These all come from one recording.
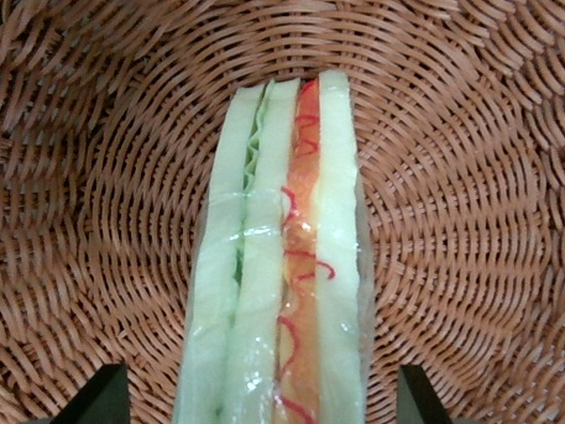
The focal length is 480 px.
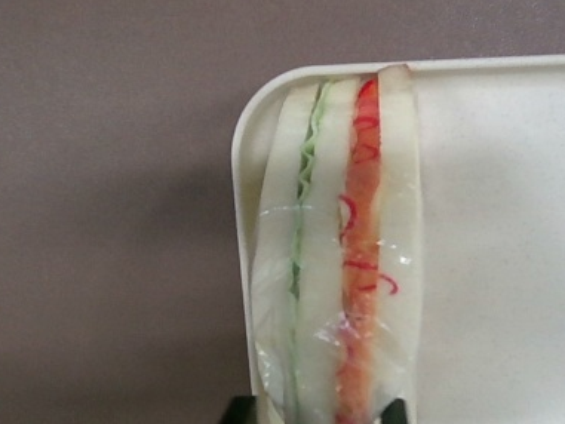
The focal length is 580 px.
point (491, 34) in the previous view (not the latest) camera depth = 19.2cm
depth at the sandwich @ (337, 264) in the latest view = 15.7cm
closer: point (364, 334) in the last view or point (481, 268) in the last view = point (364, 334) in the last view
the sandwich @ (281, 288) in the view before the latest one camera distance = 13.6cm
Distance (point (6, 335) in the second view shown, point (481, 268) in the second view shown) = 21.7cm
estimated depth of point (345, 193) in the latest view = 16.7cm
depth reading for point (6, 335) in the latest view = 28.3cm
